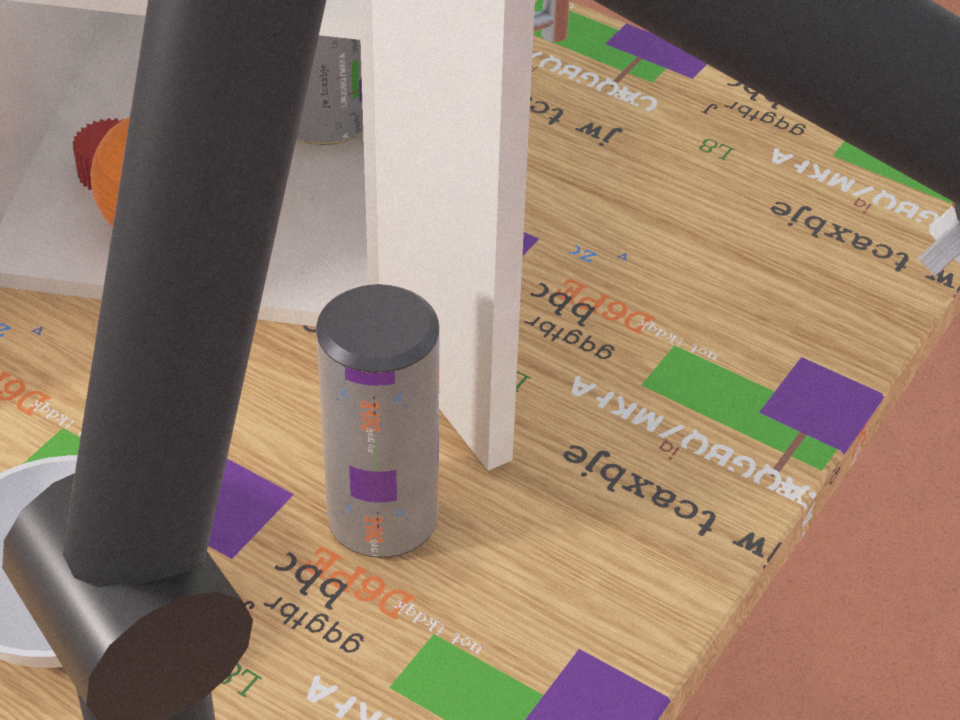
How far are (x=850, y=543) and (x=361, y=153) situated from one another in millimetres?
985

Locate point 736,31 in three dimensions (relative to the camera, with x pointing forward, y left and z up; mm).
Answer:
(515, -70, 90)

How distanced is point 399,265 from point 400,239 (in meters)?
0.018

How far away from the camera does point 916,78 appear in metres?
0.533

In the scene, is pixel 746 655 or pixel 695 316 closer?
pixel 695 316

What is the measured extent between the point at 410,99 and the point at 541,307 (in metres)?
0.200

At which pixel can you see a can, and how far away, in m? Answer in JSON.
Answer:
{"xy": [380, 418], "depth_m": 0.815}

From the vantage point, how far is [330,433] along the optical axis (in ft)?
2.749

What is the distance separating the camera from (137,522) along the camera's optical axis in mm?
602

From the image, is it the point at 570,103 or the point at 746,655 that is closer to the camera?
the point at 570,103

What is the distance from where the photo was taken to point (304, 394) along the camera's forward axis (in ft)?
3.155

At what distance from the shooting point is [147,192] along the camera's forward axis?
0.533 m

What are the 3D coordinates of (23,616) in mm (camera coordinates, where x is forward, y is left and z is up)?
(857, 207, -116)

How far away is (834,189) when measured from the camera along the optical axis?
1082 millimetres

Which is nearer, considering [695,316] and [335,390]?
[335,390]

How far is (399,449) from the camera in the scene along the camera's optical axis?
2.730ft

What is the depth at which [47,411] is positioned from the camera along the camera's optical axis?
950mm

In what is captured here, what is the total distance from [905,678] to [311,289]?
99.3 cm
